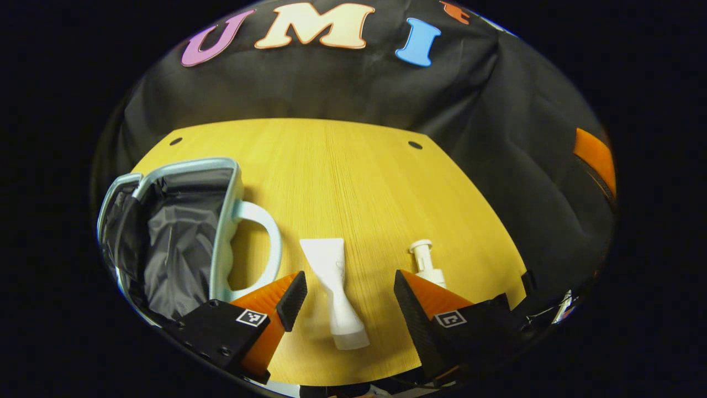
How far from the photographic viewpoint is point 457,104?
23.20 inches

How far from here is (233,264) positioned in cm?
18.1

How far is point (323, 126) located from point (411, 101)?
391mm

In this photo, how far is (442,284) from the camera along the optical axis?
18.0 centimetres

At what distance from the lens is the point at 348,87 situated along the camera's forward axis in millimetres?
511

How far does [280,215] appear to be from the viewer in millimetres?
260

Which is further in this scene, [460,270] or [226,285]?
[460,270]

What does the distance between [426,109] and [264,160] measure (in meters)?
0.677

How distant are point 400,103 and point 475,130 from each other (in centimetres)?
41.3

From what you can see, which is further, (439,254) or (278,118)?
(278,118)

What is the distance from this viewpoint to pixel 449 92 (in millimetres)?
543

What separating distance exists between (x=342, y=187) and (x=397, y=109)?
1.741ft

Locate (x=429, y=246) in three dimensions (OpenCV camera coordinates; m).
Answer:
(0.112, 0.075, 0.234)

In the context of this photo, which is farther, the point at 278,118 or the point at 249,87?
the point at 278,118

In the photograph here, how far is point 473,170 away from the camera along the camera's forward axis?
80.2cm

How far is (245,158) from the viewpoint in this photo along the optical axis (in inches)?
13.61

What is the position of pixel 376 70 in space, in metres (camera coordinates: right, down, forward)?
(0.083, -0.527, 0.461)

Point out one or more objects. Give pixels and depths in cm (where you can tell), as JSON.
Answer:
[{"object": "open suitcase", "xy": [182, 232]}, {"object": "wooden table", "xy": [353, 177], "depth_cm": 36.7}, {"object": "looped handle", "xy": [265, 243], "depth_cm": 21.8}, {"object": "white pump bottle", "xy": [428, 265], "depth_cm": 20.6}, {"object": "white squeeze tube", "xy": [334, 290]}]
